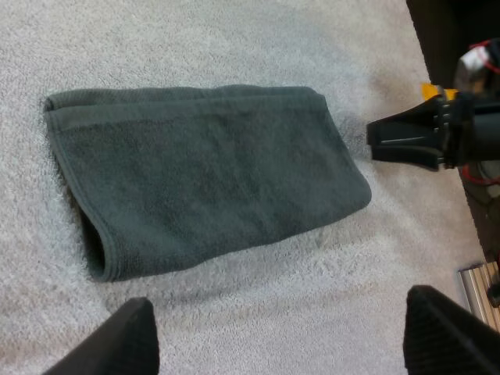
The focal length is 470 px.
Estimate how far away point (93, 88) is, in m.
0.34
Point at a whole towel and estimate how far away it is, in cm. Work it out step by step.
Pixel: (204, 173)
Edge pixels: (196, 89), (225, 253)
Size in pixels = √((225 − 196)² + (253 − 89)²) = 167 px
Physical size ≈ 14.0 cm
Depth = focal length × physical size / size in pixels = 470 × 14.0 / 167 = 39.4 cm
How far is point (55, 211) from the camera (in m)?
0.30
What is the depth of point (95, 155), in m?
0.32
